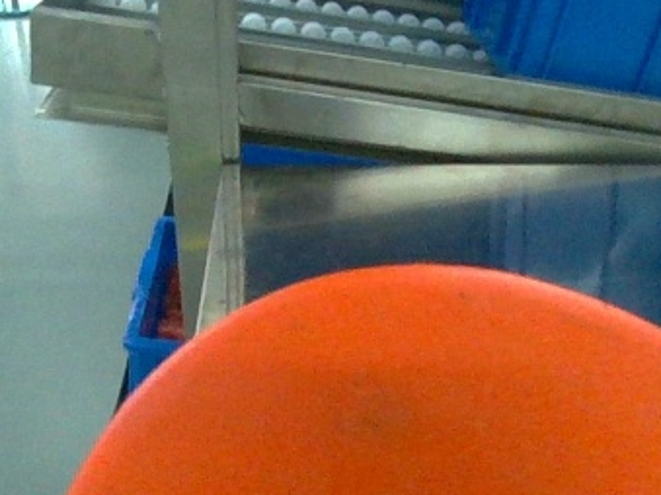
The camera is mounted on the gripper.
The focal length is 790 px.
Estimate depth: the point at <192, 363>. 7.3 cm
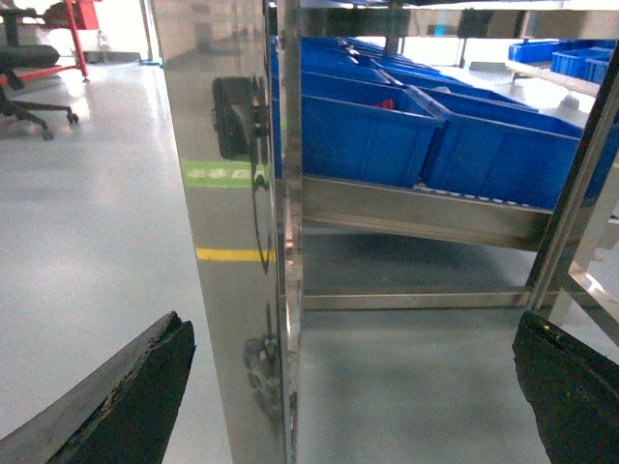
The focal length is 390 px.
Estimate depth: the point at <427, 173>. 88.7 cm
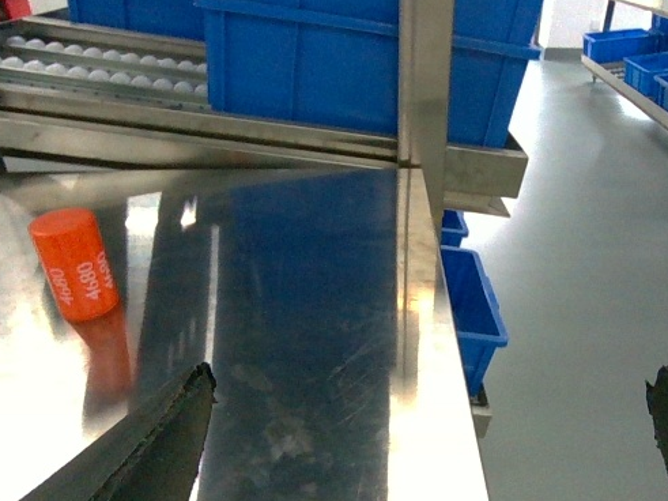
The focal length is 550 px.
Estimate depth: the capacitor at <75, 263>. 44.7 cm
